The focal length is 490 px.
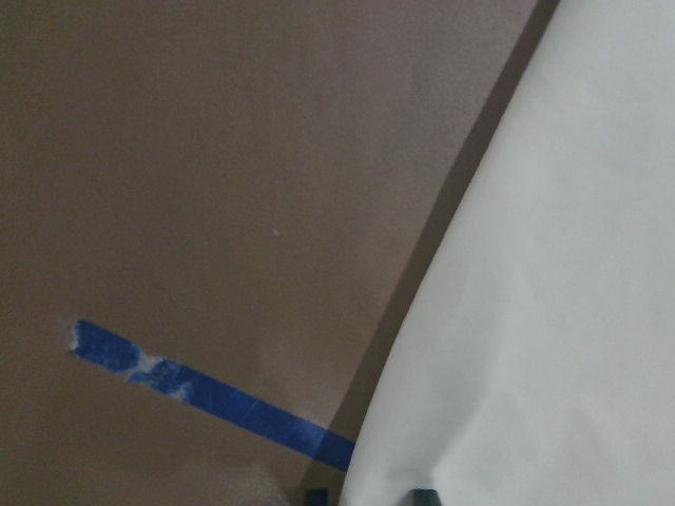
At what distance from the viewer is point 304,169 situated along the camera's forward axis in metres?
0.15

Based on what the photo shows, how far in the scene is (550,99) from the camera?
0.16 meters

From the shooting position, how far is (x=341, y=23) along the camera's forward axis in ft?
0.48

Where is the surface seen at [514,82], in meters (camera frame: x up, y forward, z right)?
(0.057, 0.162, 0.058)

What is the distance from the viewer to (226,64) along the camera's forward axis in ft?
0.46

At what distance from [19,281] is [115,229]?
0.03m

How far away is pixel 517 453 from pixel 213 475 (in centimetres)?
9.9

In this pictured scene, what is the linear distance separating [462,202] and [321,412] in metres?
0.08

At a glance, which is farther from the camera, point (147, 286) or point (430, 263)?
point (430, 263)

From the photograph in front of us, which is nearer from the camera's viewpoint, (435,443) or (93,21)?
(93,21)

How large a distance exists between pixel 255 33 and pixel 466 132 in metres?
0.07

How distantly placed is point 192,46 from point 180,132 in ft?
0.08

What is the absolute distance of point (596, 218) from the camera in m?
0.17

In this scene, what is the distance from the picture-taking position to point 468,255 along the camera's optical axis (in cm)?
15.9

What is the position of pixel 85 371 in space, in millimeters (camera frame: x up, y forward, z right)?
(-33, 138, -71)

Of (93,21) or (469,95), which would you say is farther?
(469,95)

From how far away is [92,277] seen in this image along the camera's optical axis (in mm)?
136

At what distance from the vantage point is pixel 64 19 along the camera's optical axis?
0.13 metres

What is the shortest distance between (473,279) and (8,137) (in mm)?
140

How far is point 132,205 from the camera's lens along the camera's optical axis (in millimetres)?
137

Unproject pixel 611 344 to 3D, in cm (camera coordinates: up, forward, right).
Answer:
(-3.1, 17.3, 9.7)
